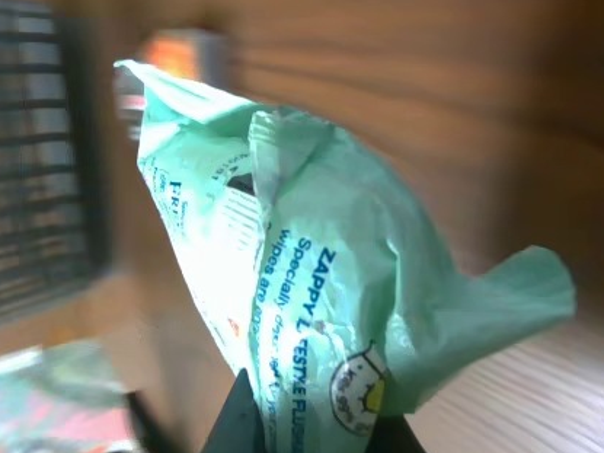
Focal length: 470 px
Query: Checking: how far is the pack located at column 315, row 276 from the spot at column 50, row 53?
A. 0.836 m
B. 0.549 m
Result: B
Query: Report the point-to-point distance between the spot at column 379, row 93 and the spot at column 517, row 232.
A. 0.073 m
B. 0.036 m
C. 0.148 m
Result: A
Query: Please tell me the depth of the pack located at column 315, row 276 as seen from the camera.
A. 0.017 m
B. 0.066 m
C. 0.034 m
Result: B
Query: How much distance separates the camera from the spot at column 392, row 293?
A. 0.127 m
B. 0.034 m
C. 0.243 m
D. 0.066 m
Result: D
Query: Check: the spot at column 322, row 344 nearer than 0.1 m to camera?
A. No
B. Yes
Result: B
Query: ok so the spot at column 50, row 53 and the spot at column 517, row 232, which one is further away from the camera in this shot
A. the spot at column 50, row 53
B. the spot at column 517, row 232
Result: A
